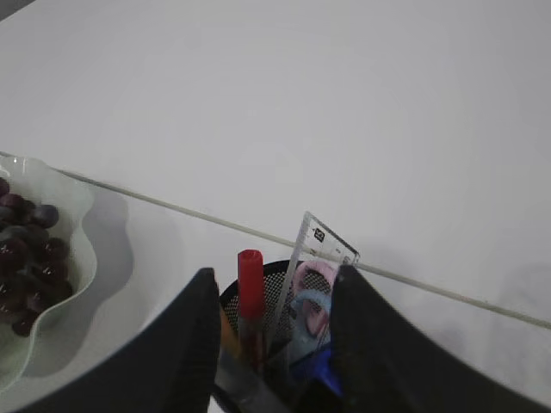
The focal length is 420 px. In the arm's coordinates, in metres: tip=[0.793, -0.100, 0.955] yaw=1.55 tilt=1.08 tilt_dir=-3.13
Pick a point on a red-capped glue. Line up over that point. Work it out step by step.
Red-capped glue: pixel (251, 289)
Going straight down, the gripper lands at: (284, 376)
Gap right in the image ≈ -0.013 m
Gap up in the image ≈ 0.029 m
Image right, in the arm's axes = (cos(yaw), sin(yaw)) = (cos(1.55), sin(1.55)) = (0.021, 1.000)
Image up, in the arm's axes = (-sin(yaw), cos(yaw)) = (-1.000, 0.021)
Move = gap right × image right + gap up × image up = -0.013 × (0.021, 1.000) + 0.029 × (-1.000, 0.021) = (-0.029, -0.012) m
Target = tip + move = (0.793, -0.100) + (-0.029, -0.012) = (0.764, -0.112) m
Distance to move = √((-0.029)² + (-0.012)²) = 0.031 m
Lined up already (within 0.02 m)? 0.031 ≥ 0.02, so no
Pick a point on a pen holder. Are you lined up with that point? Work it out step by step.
Pen holder: pixel (277, 280)
Going straight down, the gripper lands at: (284, 376)
Gap right in the image ≈ -0.001 m
Gap up in the image ≈ 0.040 m
Image right, in the arm's axes = (cos(yaw), sin(yaw)) = (cos(1.55), sin(1.55)) = (0.021, 1.000)
Image up, in the arm's axes = (-sin(yaw), cos(yaw)) = (-1.000, 0.021)
Move = gap right × image right + gap up × image up = -0.001 × (0.021, 1.000) + 0.040 × (-1.000, 0.021) = (-0.040, 0.000) m
Target = tip + move = (0.793, -0.100) + (-0.040, 0.000) = (0.753, -0.100) m
Distance to move = √((-0.040)² + 0.000²) = 0.040 m
Lined up (within 0.02 m)? 0.040 ≥ 0.02, so no
